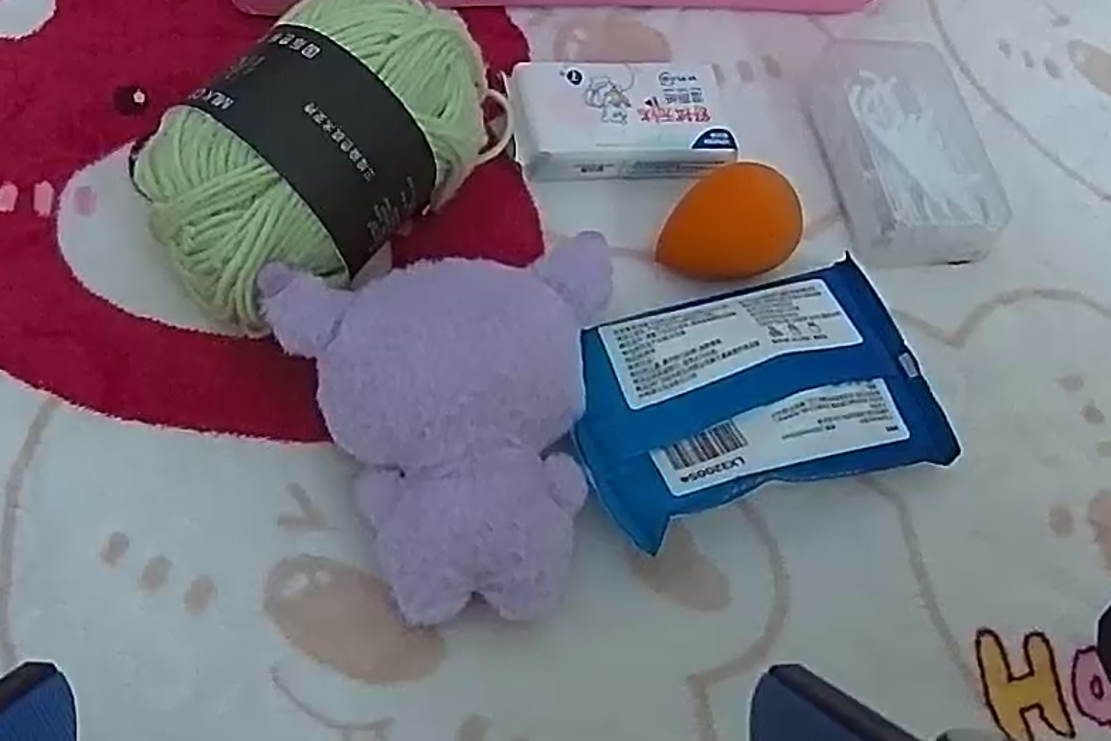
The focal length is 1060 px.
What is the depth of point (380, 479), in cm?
30.3
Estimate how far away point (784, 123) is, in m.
0.396
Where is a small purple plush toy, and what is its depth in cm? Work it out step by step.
Pixel: (451, 363)
Edge pixels: (434, 260), (469, 599)
Apparent size = sqrt((469 - 434)^2 + (599 - 260)^2) = 341 px
Physical size ≈ 9.8 cm
Distance from the camera = focal length * physical size / apparent size = 1060 * 9.8 / 341 = 30.5 cm
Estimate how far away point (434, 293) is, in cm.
30.3
